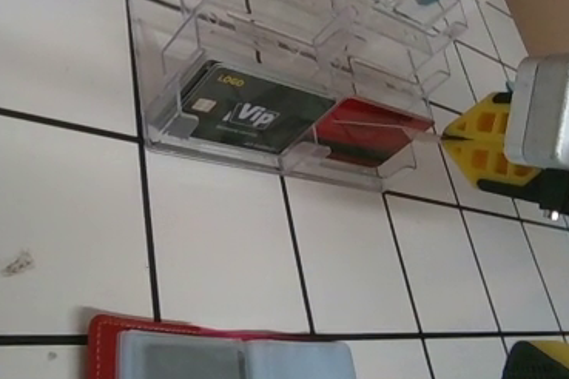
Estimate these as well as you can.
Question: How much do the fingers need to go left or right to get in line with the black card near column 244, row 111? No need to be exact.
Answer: Roughly 2cm to the right for the black card near column 244, row 111.

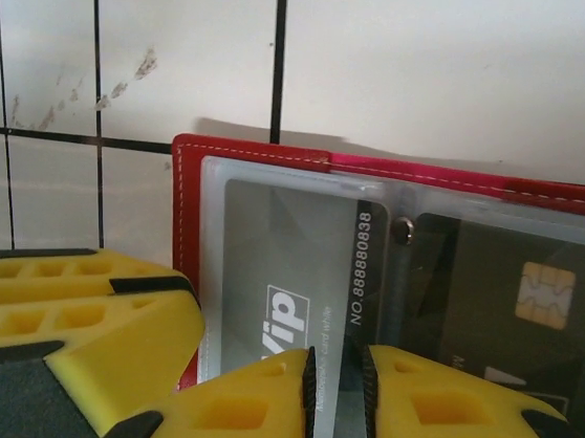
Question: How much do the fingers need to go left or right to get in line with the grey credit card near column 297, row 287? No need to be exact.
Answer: Roughly 1cm to the left for the grey credit card near column 297, row 287.

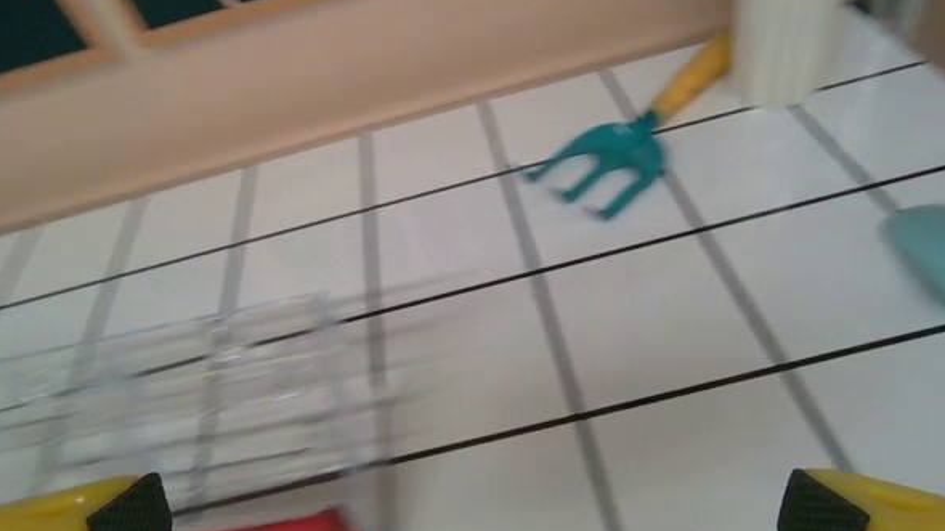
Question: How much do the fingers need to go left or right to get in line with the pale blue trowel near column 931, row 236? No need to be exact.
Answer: Roughly 24cm to the right for the pale blue trowel near column 931, row 236.

